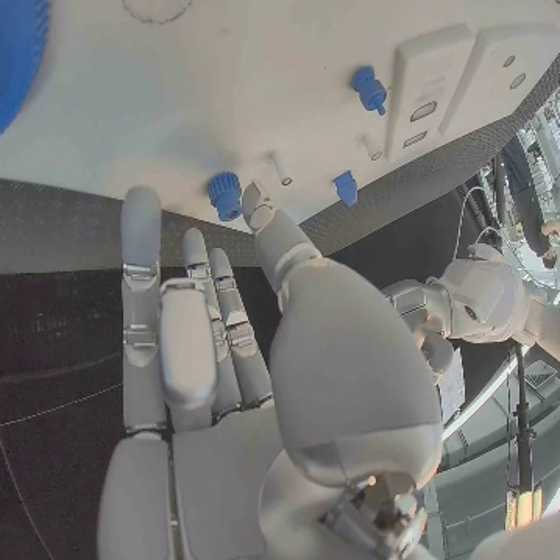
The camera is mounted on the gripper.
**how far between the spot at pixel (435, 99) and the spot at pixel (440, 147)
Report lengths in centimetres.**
13.9 cm

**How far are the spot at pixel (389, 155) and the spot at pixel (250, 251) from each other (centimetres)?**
Looks like 22.1 cm.

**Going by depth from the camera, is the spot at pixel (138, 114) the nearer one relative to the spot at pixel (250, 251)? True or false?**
true

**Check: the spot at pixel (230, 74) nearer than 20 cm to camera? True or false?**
true

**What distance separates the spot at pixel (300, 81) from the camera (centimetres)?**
Estimated at 8.5 cm.

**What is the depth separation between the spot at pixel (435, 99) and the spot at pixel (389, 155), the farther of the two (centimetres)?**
It's 6.5 cm deeper.

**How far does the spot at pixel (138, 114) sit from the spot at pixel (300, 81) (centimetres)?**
It's about 7.4 cm.

